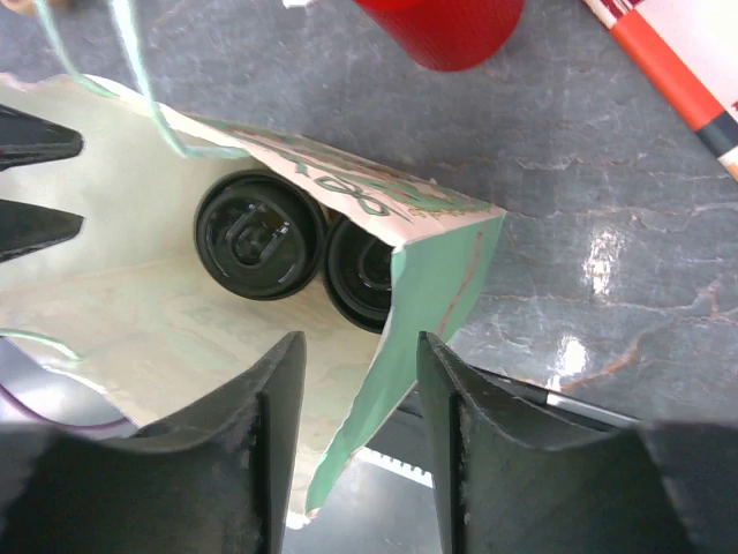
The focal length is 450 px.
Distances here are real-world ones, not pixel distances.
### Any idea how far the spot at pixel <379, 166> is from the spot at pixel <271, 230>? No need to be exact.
16 cm

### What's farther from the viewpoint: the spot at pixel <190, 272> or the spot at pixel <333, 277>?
the spot at pixel <190, 272>

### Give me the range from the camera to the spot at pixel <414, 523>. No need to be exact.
45 cm

